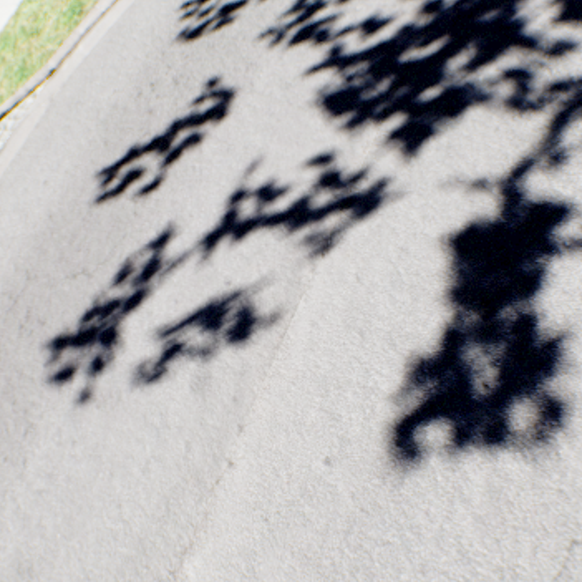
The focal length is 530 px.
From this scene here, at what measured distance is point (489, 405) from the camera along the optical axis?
114 inches

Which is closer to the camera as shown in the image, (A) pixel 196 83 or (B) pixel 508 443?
(B) pixel 508 443

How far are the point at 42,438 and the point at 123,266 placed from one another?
1.55 metres

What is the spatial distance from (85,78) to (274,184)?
3.49 m

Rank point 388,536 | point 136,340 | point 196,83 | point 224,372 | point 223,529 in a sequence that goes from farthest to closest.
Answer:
point 196,83 > point 136,340 > point 224,372 > point 223,529 > point 388,536

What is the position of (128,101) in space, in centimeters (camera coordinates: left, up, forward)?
(176, 200, 577)

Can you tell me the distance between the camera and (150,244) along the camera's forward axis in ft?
14.9

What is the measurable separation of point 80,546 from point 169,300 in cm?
185

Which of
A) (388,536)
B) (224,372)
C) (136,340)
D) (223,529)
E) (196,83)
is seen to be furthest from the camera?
(196,83)

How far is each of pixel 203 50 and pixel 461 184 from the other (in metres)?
3.40

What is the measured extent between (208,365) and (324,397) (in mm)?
917

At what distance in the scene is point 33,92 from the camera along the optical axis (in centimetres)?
673

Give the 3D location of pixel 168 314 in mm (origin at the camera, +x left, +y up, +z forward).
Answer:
(966, -193, 4091)

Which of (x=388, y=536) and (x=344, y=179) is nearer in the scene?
(x=388, y=536)

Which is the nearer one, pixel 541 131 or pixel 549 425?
pixel 549 425

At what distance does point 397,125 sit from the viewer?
4.16 metres

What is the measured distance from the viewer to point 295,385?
3.39 m

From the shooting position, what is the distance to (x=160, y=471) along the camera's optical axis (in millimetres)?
3435

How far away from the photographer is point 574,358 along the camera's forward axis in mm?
2871

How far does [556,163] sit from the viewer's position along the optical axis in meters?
3.50

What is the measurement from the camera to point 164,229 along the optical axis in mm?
4577

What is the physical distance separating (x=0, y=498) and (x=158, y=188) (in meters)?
2.88

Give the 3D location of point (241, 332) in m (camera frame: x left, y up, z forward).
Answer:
(0.36, -0.31, 3.75)
